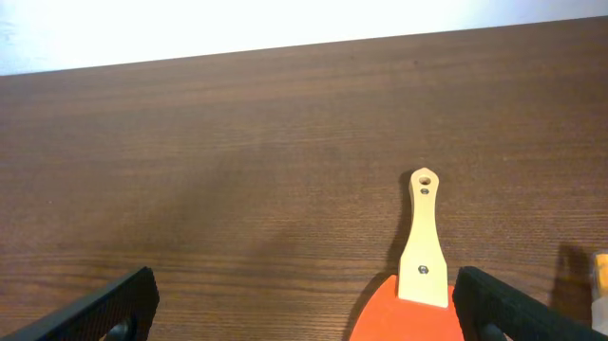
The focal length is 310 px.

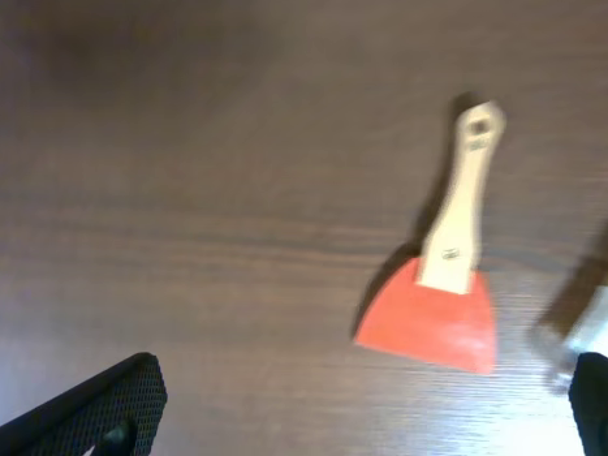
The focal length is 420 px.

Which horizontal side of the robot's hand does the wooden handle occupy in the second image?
right
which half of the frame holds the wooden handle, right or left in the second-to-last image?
right
